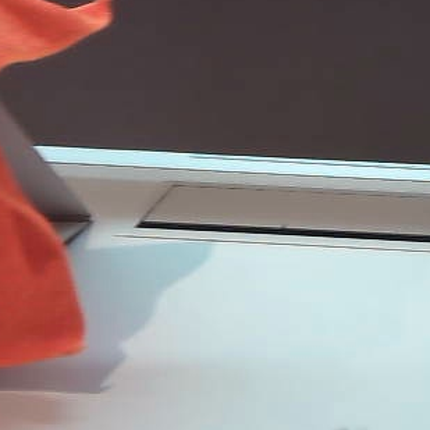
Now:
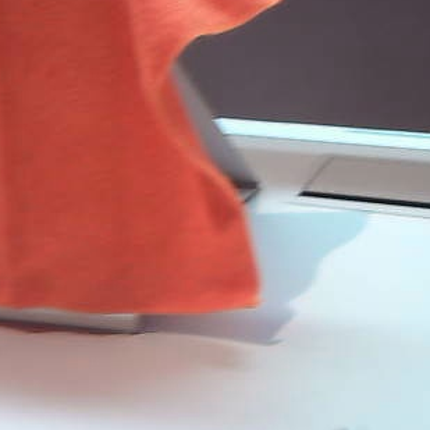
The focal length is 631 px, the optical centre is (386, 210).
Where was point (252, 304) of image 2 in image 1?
[76, 350]
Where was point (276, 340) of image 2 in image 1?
[105, 386]
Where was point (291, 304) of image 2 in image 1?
[122, 346]
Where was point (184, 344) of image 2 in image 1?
[1, 399]
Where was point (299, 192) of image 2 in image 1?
[137, 224]
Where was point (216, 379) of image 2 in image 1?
out of view
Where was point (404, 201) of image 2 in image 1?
[250, 227]
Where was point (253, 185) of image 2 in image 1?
[84, 218]
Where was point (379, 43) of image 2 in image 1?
[218, 68]
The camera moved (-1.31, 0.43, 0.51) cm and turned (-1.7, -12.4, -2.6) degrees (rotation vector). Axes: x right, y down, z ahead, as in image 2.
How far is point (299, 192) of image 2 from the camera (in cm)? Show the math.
Match in image 1: (137, 224)
Lens distortion: small
With the camera's turn undone = (137, 224) rotated by (1.7, 12.4, 2.6) degrees = (285, 197)
Parallax in x = 285 - 299 = -14 px
Pixels from centre = 285 - 386 = -101 px
Depth = (focal length · move right - pixels from centre · move ahead) / parallax = (631 · (-1.31) - (-101) · 0.51) / (-14) = (-826.61 - (-51.51)) / (-14) = -775.1 / (-14) = 55.4 cm
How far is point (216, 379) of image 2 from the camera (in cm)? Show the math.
Match in image 1: out of view, so can't triangulate
Estimated depth ≈ 34.7 cm
